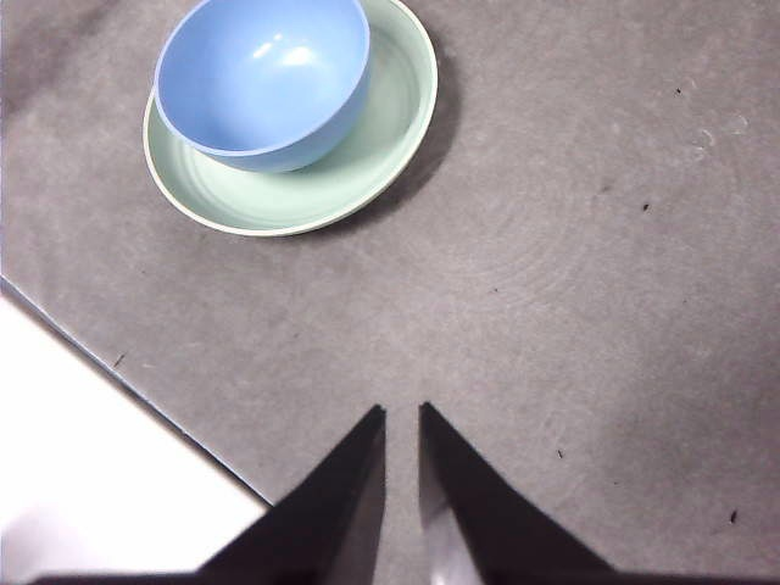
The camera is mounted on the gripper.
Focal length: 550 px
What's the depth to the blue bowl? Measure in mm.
380
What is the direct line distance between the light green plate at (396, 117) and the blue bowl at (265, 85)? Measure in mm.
99
